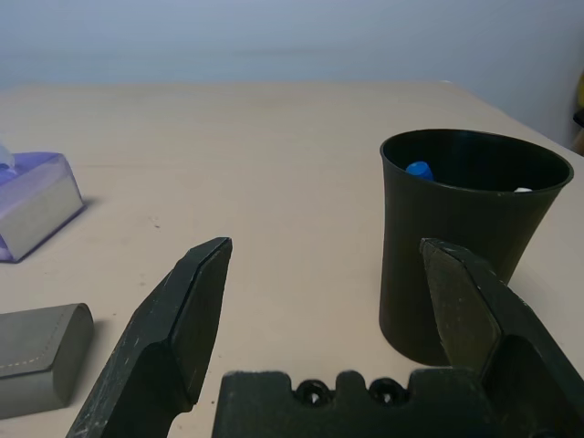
**Question:** Please tell me the depth of point (213, 268) as seen from the camera. (in centimetres) Tell me briefly.
**Answer:** Point (213, 268) is at a depth of 10.7 cm.

**Question:** So how far is the cup at (471, 237) from point (213, 268), in centimetres? Tell me briefly.
**Answer:** Between the cup at (471, 237) and point (213, 268), the distance is 10.7 cm.

**Question:** Range to point (172, 30), in centimetres? Tell me briefly.
**Answer:** The distance from the camera to point (172, 30) is 117.7 cm.

**Question:** Distance from camera to the cup at (471, 237): does it exceed 32 cm? (yes/no)
**Answer:** No.

